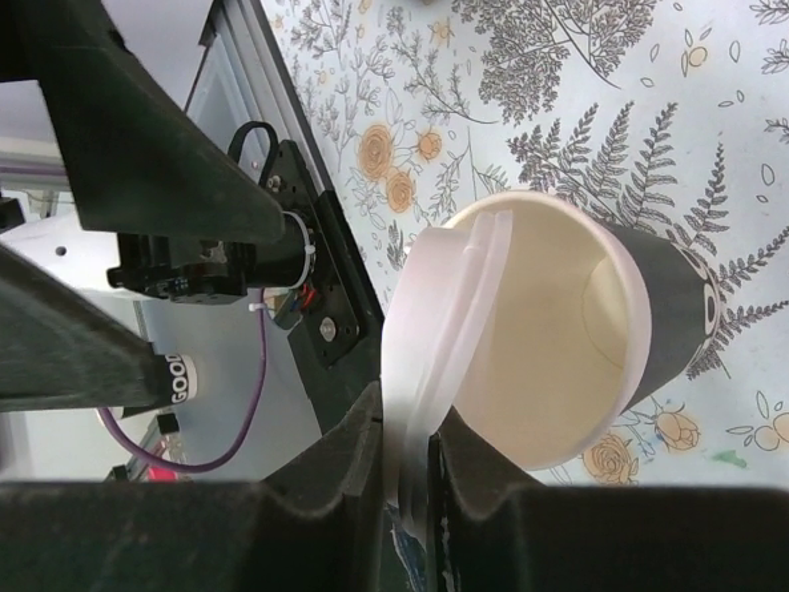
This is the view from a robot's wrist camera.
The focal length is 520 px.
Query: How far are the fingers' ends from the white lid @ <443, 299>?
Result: I'd put it at 47 millimeters.
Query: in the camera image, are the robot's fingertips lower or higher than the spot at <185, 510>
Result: In the camera image, the robot's fingertips appear higher than the spot at <185, 510>.
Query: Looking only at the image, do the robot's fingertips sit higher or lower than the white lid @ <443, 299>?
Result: In the image, the robot's fingertips appear lower than the white lid @ <443, 299>.
